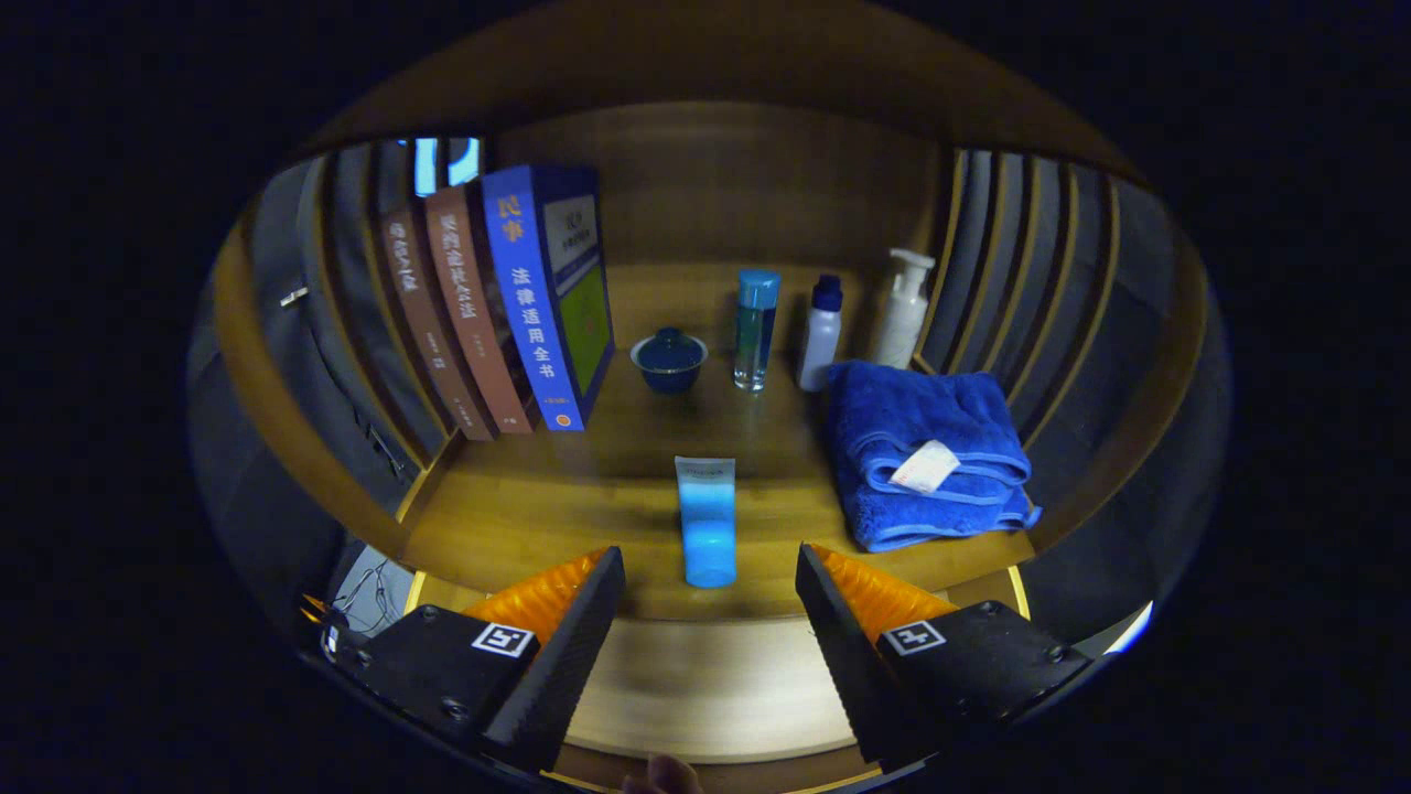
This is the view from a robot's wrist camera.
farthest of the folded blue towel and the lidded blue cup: The lidded blue cup
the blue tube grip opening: 3.6 centimeters
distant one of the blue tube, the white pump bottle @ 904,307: The white pump bottle
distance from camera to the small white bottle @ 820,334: 33.1 centimeters
